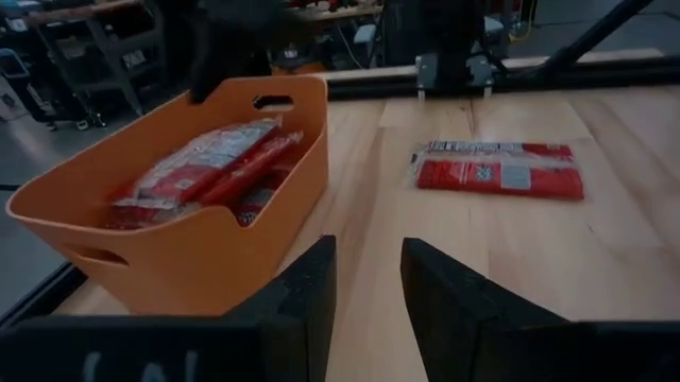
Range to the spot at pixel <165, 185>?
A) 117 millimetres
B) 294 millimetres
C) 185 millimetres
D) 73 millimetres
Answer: B)
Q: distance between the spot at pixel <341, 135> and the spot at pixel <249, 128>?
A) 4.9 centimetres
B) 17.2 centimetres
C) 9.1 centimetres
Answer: B)
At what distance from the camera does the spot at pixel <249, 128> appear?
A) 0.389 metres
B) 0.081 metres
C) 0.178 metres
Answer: A)
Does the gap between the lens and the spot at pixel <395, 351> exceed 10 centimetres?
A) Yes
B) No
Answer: A)
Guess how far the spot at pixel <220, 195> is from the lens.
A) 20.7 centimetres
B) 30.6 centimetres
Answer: B)
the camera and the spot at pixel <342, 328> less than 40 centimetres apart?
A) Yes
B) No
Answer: A)
